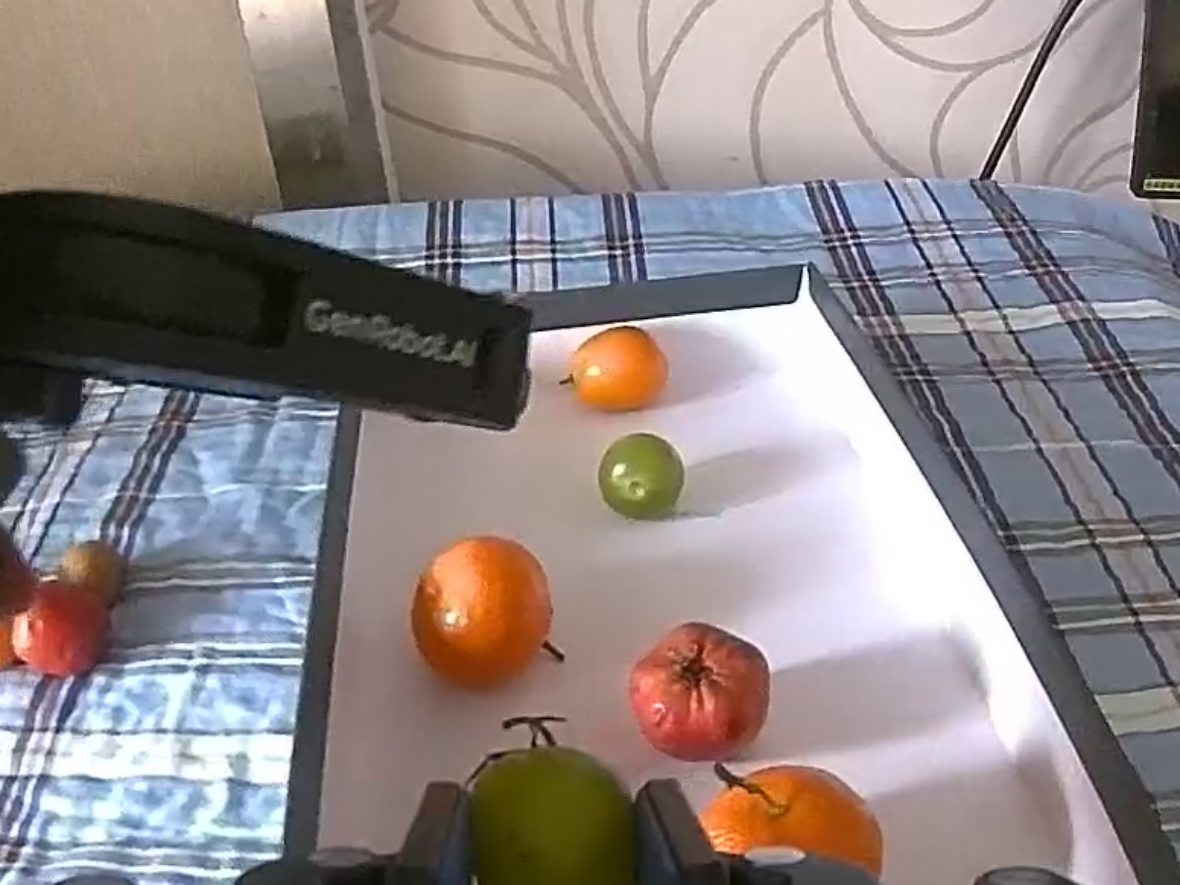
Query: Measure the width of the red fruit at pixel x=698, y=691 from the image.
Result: 33 mm
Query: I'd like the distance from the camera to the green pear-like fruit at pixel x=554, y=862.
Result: 128 mm
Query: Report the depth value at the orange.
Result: 221 mm
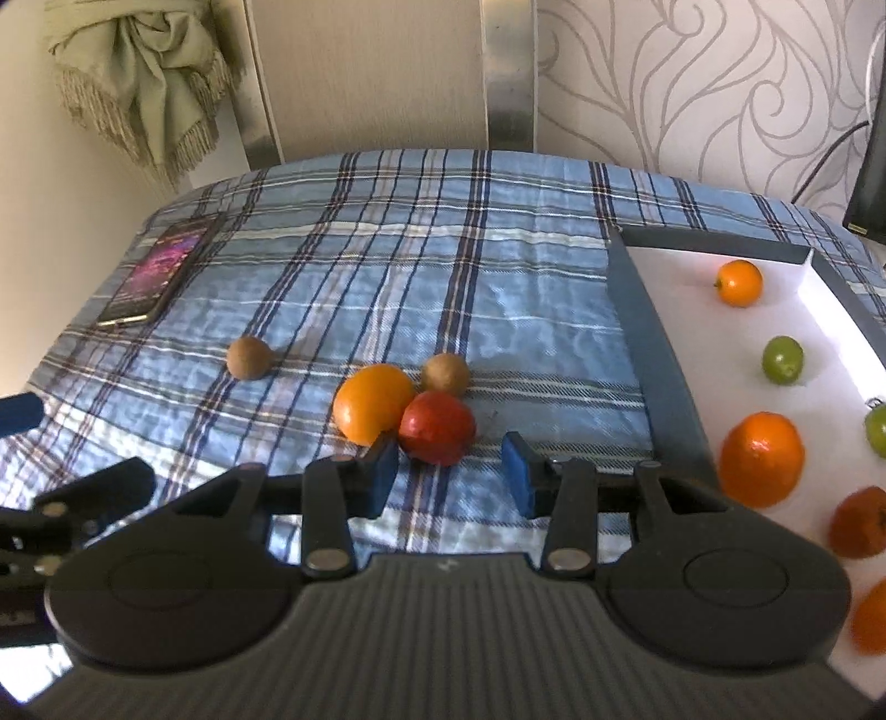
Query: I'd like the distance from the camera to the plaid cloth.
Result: 270 mm
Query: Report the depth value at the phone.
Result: 297 mm
